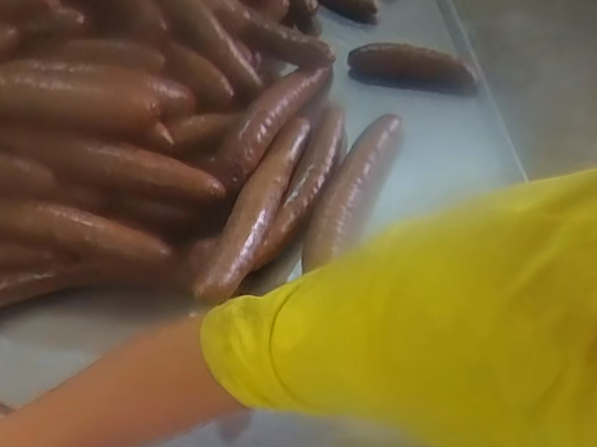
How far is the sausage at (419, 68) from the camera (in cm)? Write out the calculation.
Edge pixels: (347, 58), (474, 74)
Real size ≈ 16.0 cm
Apparent size = sqrt((474 - 347)^2 + (74 - 58)^2) = 128 px
Focal length ≈ 550 px
Depth = focal length * real size / apparent size = 550 * 16.0 / 128 = 68.8 cm
